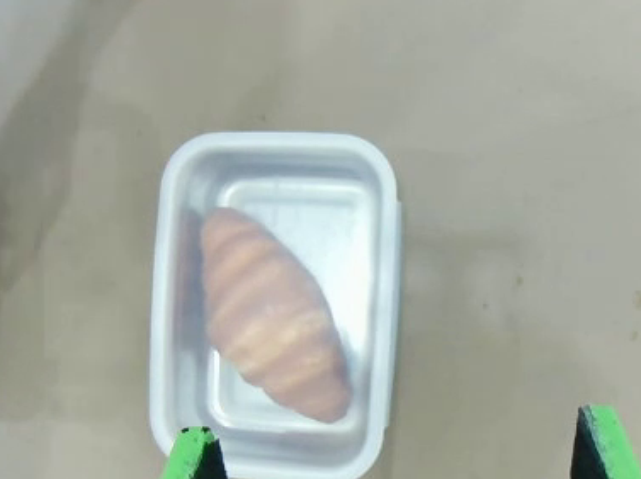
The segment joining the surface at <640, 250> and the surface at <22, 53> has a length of 48 centimetres.
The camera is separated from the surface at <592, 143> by 37 centimetres.
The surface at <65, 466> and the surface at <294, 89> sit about 32 centimetres from each other.
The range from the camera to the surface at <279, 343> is 35 centimetres.
